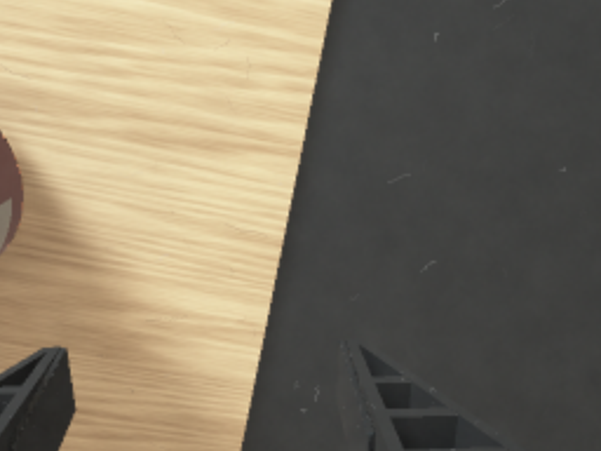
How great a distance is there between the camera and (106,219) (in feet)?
0.761

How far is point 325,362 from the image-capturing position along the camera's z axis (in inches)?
10.16

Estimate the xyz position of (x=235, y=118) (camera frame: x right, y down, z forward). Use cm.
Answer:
(-2.4, -3.8, 22.5)

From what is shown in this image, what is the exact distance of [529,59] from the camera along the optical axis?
0.752ft

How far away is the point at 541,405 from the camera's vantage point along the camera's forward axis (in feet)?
0.886

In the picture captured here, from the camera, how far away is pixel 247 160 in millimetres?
230

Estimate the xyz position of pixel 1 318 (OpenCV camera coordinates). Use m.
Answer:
(-0.121, 0.037, 0.240)

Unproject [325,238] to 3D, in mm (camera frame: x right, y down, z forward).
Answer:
(9, 5, 243)

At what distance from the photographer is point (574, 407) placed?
0.271 m

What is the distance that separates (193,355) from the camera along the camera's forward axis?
0.250 metres

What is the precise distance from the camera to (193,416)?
0.258 metres

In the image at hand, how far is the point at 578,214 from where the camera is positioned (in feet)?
0.810
